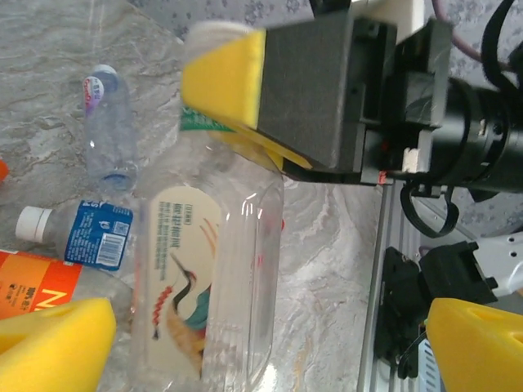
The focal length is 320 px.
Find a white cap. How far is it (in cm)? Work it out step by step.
Position in the image: (33, 218)
Opposite edges: (27, 240), (37, 207)
Apparent size = √((37 - 27)² + (240 - 207)²) = 34 px
Physical size ≈ 2.9 cm
Depth = focal length × physical size / apparent size = 320 × 2.9 / 34 = 27.3 cm
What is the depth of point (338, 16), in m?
0.12
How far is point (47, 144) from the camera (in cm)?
36.7
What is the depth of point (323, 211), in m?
0.53
